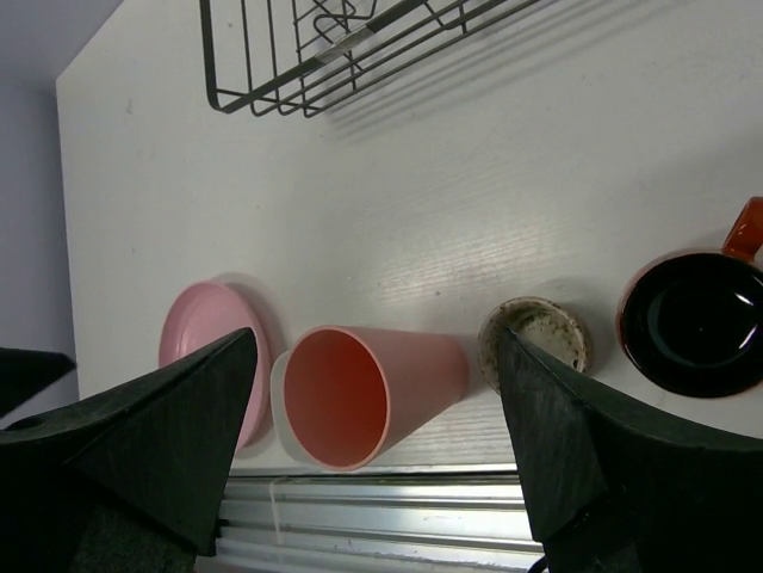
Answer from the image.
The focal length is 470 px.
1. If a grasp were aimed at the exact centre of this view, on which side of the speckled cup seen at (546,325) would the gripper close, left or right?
left
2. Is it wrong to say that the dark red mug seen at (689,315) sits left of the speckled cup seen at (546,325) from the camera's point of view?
yes
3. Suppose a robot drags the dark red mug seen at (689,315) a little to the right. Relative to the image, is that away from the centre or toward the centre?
away from the centre
